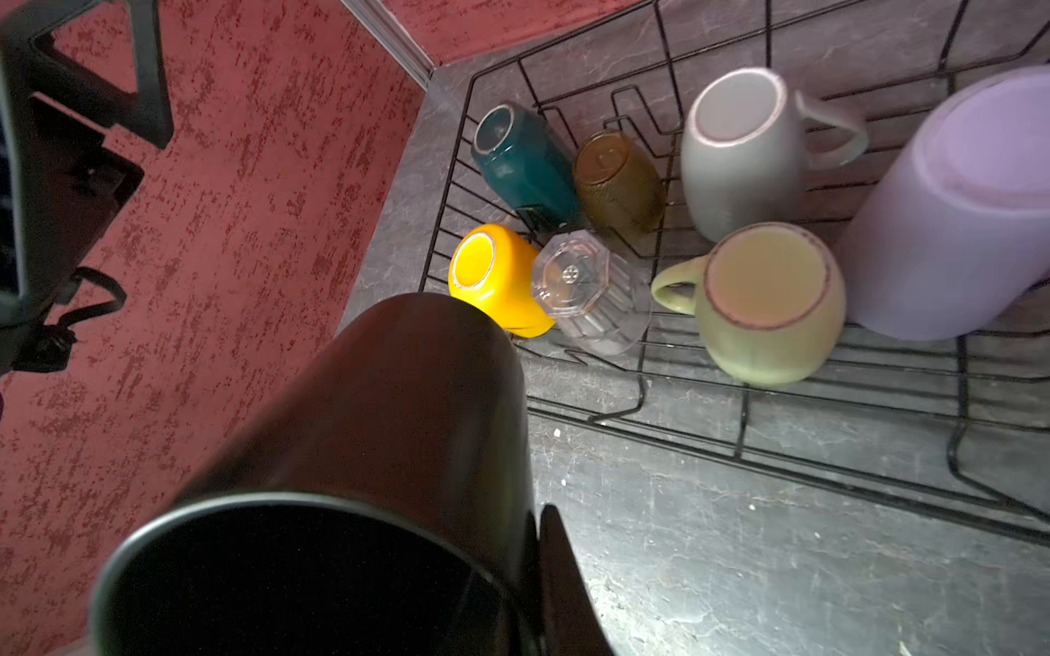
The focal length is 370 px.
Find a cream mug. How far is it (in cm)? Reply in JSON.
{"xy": [767, 299], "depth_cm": 19.1}
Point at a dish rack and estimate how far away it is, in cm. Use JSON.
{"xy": [946, 388], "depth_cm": 23.7}
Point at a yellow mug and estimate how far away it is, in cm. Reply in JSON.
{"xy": [490, 269], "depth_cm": 30.8}
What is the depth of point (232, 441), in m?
0.066
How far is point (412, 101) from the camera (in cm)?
75.4
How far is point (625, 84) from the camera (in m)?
0.442
